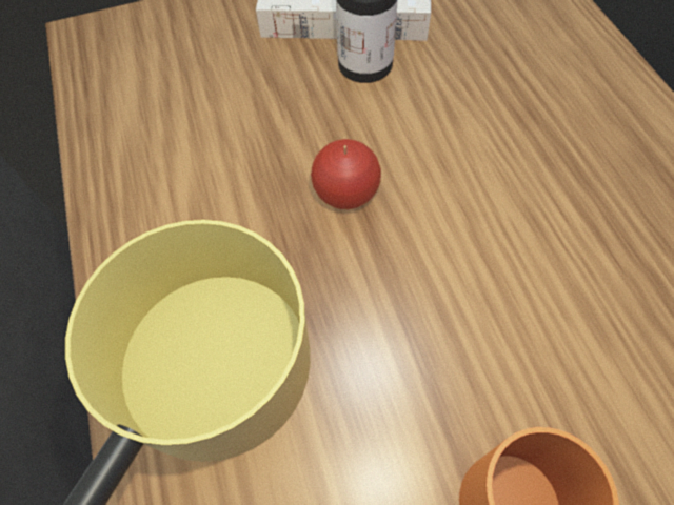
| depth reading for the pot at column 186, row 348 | 47.3 cm |
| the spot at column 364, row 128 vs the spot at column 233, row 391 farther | the spot at column 364, row 128 |
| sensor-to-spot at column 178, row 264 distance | 47.2 cm |
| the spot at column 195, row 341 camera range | 47.6 cm |
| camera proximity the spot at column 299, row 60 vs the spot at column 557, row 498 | the spot at column 557, row 498 |
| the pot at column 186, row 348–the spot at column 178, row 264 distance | 7.4 cm |
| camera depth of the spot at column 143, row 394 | 45.5 cm |
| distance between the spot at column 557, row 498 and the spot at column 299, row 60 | 52.3 cm |
